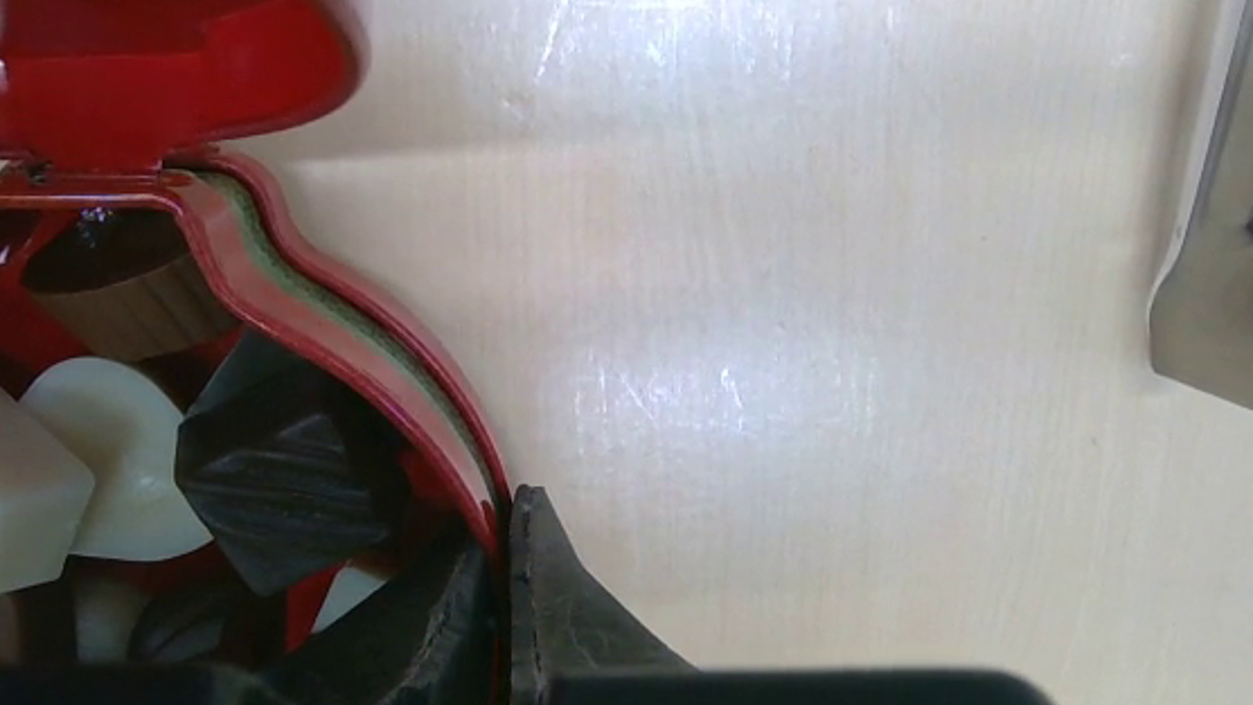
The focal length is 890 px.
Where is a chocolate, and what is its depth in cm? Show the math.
Position in the image: (294, 480)
Endpoints: (189, 411), (380, 544)
Span in the image = √((380 − 189)² + (544 − 411)²) = 233 px
True span ≈ 3.0 cm
Distance from the camera = focal length × true span / span in the image = 890 × 3.0 / 233 = 11.5 cm
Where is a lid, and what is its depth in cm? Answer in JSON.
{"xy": [84, 10], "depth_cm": 10.1}
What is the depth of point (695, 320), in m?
0.156
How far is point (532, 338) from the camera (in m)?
0.153
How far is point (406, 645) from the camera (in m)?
0.084
